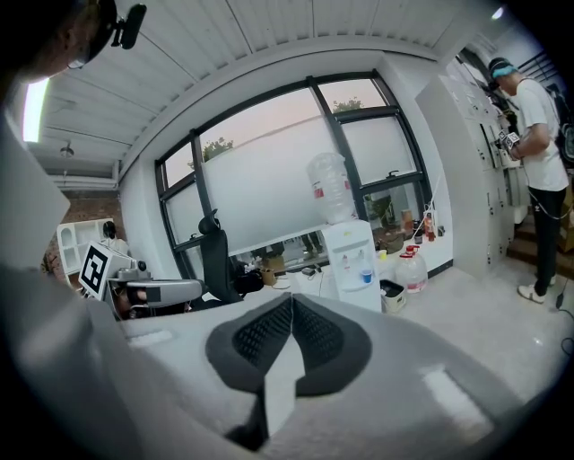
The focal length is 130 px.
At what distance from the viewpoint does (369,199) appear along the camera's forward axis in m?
1.41

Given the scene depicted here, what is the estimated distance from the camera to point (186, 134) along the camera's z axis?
1466 millimetres

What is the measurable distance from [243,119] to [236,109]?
0.645 ft

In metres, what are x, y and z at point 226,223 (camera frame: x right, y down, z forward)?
(-0.783, -0.051, 1.610)

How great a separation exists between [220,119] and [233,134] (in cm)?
35.0

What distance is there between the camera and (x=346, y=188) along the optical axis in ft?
2.67

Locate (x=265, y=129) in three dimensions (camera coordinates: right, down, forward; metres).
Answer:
(-0.286, -1.162, 1.404)

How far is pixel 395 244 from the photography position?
3.727 feet

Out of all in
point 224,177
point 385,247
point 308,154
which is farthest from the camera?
point 224,177

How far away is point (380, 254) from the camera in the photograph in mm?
1143

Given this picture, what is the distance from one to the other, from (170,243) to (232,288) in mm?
1677

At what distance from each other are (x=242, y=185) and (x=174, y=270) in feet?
5.53

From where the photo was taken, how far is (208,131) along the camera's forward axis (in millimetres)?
1510

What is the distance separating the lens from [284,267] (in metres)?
1.67

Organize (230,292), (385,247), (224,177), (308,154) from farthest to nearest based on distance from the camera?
(224,177)
(308,154)
(385,247)
(230,292)

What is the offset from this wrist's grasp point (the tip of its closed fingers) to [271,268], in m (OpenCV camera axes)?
(-0.226, 0.485, 1.631)

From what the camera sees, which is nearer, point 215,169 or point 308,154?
point 308,154

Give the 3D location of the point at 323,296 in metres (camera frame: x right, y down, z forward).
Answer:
(0.279, 0.557, 1.016)

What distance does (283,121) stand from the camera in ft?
4.47

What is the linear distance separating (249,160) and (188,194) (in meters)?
1.01

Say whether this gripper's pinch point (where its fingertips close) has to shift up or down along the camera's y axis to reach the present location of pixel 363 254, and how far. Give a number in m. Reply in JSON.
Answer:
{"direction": "down", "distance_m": 0.121}

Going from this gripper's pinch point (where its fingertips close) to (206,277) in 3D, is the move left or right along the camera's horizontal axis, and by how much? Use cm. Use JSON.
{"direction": "left", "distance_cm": 70.3}

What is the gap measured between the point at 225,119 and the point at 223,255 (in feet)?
5.86

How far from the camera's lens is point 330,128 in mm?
1289

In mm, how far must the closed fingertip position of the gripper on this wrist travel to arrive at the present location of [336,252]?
808

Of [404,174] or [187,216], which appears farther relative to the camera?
[187,216]

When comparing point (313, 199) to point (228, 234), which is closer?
point (313, 199)
